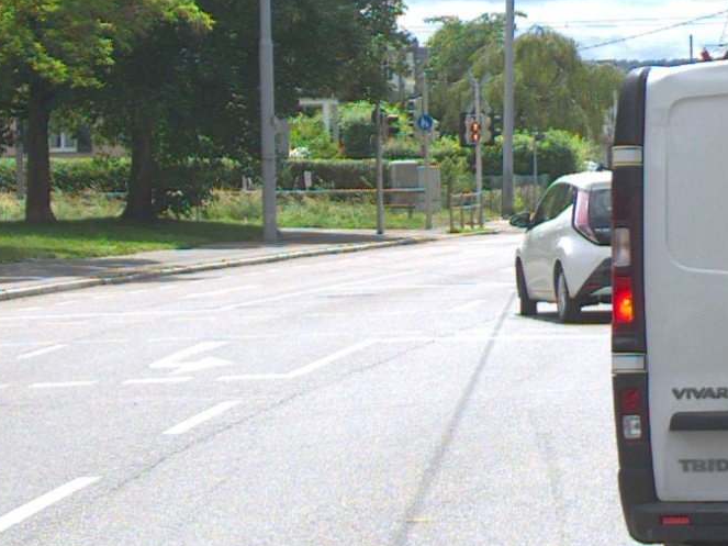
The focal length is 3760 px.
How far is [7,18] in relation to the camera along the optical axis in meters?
67.4

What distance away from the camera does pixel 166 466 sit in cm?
1952

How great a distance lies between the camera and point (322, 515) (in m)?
16.7

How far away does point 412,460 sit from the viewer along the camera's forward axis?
19.7 metres

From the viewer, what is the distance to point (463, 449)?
20.5 metres

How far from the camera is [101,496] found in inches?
706

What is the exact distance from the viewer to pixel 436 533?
16.0m
